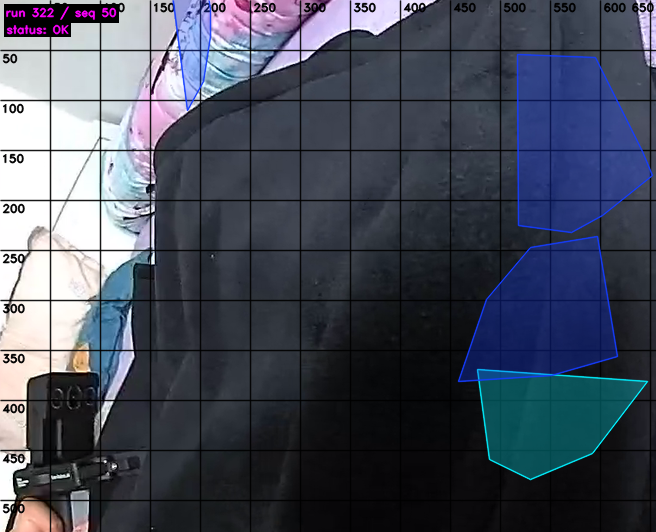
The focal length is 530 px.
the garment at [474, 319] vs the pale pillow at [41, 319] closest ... The garment.
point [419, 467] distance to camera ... 8.0 centimetres.
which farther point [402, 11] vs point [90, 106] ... Point [90, 106].
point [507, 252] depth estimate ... 8.4 centimetres.
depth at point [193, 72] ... 97.0 centimetres.
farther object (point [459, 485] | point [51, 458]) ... Point [51, 458].
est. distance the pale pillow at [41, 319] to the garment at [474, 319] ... 157.8 centimetres.
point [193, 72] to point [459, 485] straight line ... 102.4 centimetres.
